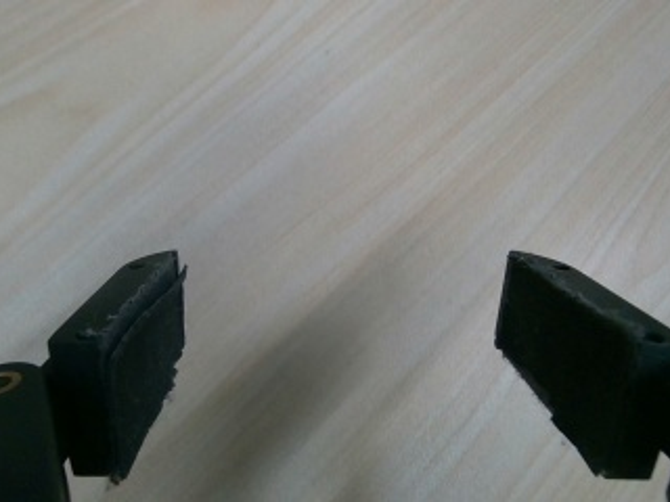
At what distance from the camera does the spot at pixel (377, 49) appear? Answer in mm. 172 mm
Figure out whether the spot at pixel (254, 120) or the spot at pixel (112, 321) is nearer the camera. the spot at pixel (112, 321)
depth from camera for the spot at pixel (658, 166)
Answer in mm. 179 mm
